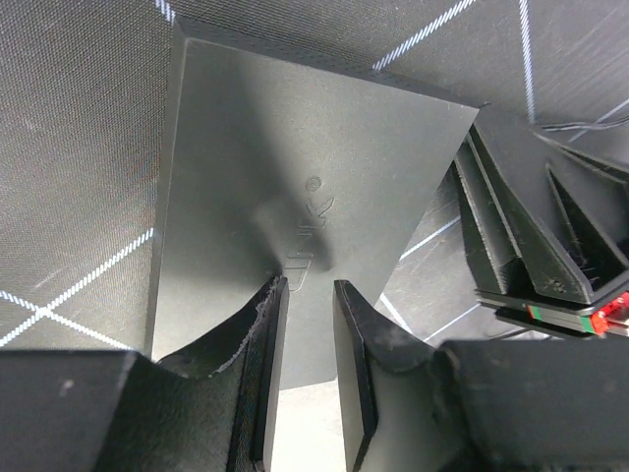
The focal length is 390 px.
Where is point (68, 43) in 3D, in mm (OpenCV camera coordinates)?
(-65, -51, 100)

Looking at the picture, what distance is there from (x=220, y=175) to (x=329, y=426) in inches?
10.83

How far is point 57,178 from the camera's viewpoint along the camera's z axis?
120mm

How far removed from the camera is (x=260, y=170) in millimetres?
118

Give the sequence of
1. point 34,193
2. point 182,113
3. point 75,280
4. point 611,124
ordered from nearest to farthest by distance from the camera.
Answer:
point 182,113 → point 34,193 → point 75,280 → point 611,124

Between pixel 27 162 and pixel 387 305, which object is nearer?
pixel 27 162

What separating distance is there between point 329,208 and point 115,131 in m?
0.07

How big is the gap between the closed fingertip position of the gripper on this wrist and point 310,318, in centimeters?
2.7

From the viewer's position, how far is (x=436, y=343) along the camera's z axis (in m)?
0.30

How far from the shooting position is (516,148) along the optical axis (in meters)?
0.15

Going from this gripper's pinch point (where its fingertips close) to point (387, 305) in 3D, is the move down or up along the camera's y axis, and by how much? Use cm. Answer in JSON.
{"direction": "down", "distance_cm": 2.3}

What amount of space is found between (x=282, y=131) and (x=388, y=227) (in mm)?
62

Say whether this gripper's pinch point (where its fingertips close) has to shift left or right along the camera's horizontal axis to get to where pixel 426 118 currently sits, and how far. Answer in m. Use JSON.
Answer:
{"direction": "right", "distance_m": 0.040}

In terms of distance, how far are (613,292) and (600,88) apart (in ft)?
0.37

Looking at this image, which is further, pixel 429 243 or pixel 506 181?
pixel 429 243

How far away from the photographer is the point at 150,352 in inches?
5.94

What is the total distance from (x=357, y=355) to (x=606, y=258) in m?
0.12

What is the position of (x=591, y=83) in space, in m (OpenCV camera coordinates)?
(0.133, -0.075, 0.184)

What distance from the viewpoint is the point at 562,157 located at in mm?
154

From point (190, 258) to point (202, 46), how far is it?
0.215 ft

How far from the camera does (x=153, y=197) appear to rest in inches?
5.35

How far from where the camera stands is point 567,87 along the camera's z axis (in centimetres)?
17.9

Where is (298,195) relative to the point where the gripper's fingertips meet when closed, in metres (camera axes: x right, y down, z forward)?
(-0.002, -0.032, -0.021)

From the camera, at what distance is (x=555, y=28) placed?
6.14 inches

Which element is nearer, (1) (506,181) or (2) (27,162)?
(2) (27,162)

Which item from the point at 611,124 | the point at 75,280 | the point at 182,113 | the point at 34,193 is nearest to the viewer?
the point at 182,113

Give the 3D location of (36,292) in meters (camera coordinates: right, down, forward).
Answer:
(-0.104, 0.020, 0.142)
